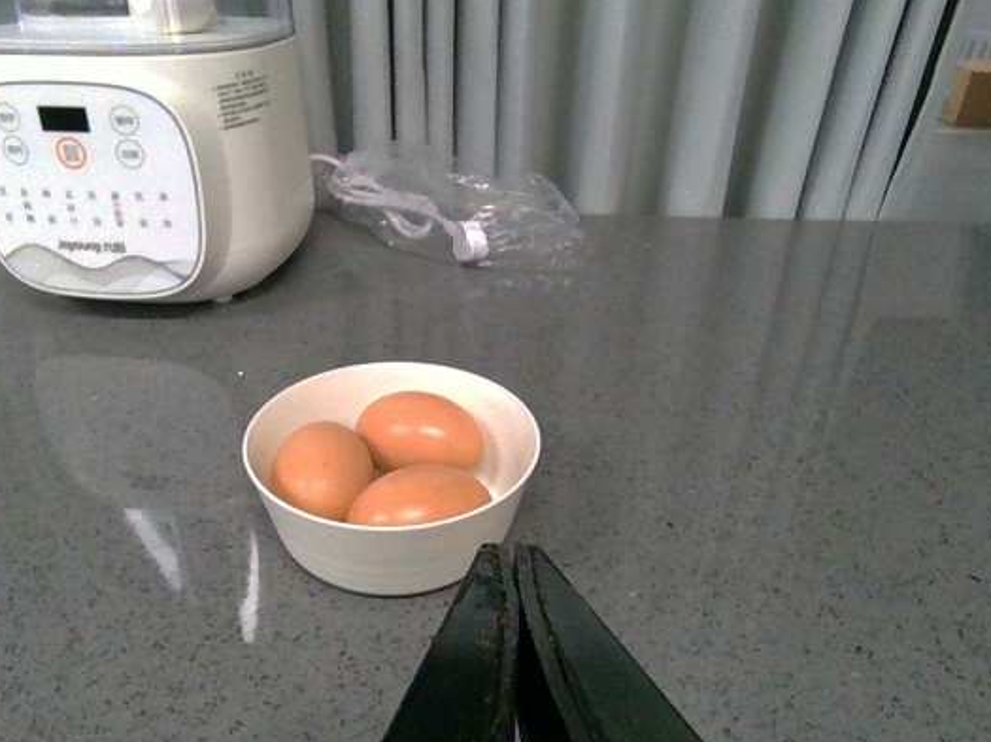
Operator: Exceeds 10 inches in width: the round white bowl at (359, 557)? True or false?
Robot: False
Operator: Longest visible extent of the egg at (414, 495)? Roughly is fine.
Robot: ~2 inches
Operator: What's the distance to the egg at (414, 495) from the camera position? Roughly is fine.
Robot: ~11 inches
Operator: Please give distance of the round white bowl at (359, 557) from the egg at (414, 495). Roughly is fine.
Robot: ~1 inch
